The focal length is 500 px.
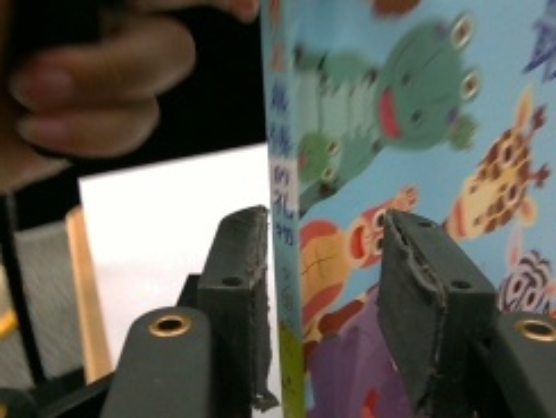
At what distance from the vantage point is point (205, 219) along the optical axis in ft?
1.259

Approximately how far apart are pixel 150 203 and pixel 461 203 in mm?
310

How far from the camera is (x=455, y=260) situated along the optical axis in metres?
0.083

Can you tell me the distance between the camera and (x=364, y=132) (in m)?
0.101

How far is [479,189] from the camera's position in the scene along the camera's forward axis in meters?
0.152

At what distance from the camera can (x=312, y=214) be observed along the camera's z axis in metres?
0.096

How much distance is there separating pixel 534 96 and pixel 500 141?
0.072 ft

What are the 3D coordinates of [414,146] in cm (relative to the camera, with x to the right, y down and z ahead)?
(3.2, -1.5, 11.7)

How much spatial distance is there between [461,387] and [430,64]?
69 mm

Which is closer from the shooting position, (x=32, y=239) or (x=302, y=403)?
(x=302, y=403)

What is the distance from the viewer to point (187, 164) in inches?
18.56

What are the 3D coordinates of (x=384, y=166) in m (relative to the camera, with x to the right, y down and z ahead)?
(0.024, -0.009, 0.110)

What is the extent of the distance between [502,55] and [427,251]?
7.6cm

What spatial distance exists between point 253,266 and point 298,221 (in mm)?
17

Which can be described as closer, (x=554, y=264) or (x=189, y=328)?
(x=189, y=328)

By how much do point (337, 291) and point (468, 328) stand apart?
0.039 metres

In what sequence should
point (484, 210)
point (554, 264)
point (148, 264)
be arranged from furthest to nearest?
1. point (148, 264)
2. point (554, 264)
3. point (484, 210)

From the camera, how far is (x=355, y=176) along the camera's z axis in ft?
0.338

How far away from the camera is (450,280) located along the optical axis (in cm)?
7.6

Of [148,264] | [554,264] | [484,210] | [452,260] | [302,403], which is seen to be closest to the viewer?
[452,260]

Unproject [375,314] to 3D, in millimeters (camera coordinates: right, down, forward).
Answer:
(25, 27, 125)

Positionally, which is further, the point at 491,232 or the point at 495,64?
the point at 491,232

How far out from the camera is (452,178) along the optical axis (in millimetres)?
136
